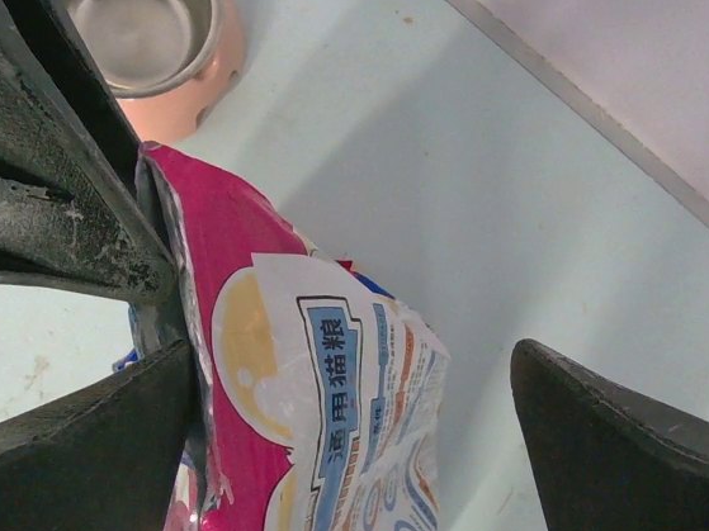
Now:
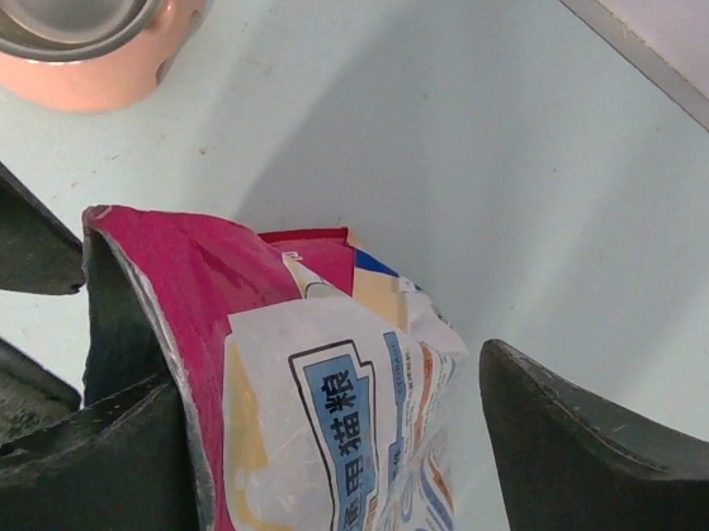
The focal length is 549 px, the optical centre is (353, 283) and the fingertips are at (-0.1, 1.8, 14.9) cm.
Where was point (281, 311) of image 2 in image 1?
[293, 260]
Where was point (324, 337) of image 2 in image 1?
[324, 289]
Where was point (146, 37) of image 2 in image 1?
[193, 85]
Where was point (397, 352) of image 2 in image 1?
[383, 322]
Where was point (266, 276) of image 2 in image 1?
[283, 236]
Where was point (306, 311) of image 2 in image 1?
[311, 266]
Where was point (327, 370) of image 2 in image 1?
[325, 315]
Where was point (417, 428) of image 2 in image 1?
[399, 400]
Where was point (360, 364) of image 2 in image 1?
[351, 318]
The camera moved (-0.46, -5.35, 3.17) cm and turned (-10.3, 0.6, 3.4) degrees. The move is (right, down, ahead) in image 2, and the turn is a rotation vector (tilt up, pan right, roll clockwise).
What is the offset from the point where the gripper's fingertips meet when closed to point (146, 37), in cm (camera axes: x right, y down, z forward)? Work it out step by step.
In image 1: (193, 85)
Lens distortion: small
Without the rotation = (193, 85) rotated by (10.3, -0.6, -3.4) degrees = (157, -25)
Parallax in y = -25 - 37 = -62 px
Pixels from centre = -25 - 283 = -308 px
Depth = (focal length * move down - pixels from centre * move ahead) / parallax = (549 * (-5.35) - (-308) * 3.17) / (-62) = (-2937.15 - (-976.36)) / (-62) = -1960.79 / (-62) = 31.6 cm
Right of the camera: about -12.1 cm
Down from the camera: about -14.4 cm
From the fingertips = (right, down, depth) - fingertips = (-12.1, -14.4, 31.6) - (-0.1, 1.8, 14.9) = (-12.0, -16.2, 16.7) cm
Between the fingers? no
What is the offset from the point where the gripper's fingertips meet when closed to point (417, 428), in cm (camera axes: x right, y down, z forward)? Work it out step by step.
In image 1: (399, 400)
Lens distortion: small
Without the rotation = (399, 400) rotated by (10.3, -0.6, -3.4) degrees = (396, 297)
Parallax in y = 297 - 428 = -131 px
Pixels from centre = 297 - 283 = 14 px
Depth = (focal length * move down - pixels from centre * move ahead) / parallax = (549 * (-5.35) - 14 * 3.17) / (-131) = (-2937.15 - 44.38) / (-131) = -2981.53 / (-131) = 22.8 cm
Right of the camera = (x - centre x) * depth / focal length = (417 - 353) * 22.8 / 549 = 2.7 cm
Down from the camera = (y - centre y) * depth / focal length = (428 - 283) * 22.8 / 549 = 6.0 cm
From the fingertips = (right, down, depth) - fingertips = (2.7, 6.0, 22.8) - (-0.1, 1.8, 14.9) = (2.8, 4.2, 7.9) cm
Between the fingers? no
